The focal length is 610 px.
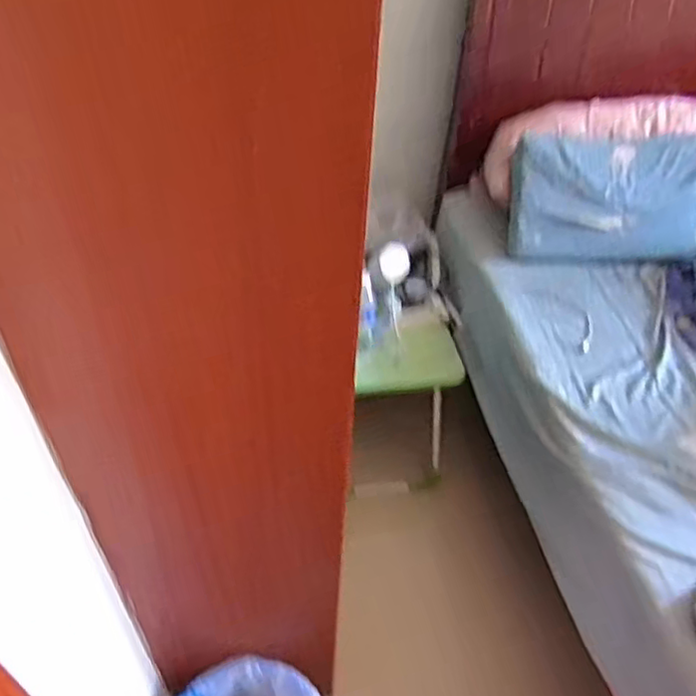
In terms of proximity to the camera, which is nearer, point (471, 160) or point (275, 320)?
point (275, 320)

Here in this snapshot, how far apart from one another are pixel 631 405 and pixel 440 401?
1.592ft

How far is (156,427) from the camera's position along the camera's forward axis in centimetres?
66.8

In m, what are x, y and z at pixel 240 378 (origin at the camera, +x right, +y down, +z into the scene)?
(-0.115, 0.037, 0.640)

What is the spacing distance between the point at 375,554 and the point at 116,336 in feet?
4.190

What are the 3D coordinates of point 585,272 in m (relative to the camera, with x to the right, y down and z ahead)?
(0.575, -0.162, 1.637)

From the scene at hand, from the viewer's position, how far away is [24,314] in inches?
21.15

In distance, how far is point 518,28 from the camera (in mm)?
1774

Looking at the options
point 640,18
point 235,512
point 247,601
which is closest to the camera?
point 235,512

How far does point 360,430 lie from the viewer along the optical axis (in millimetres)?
1707

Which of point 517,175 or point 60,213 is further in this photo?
point 517,175

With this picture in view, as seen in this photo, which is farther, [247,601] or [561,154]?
[561,154]

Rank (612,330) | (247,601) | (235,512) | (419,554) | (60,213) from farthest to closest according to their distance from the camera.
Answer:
1. (419,554)
2. (612,330)
3. (247,601)
4. (235,512)
5. (60,213)

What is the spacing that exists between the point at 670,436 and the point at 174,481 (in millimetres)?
948

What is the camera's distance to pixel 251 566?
84.5cm

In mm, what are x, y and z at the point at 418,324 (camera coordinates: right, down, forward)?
(184, -46, 1754)

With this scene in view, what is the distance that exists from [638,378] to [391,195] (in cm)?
85.8

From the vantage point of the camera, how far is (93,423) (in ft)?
2.089

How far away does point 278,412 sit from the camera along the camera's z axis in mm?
668

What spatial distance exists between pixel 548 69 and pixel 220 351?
60.99 inches

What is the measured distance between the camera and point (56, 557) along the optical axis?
0.627 m

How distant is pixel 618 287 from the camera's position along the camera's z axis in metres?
1.596

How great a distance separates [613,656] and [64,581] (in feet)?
2.825
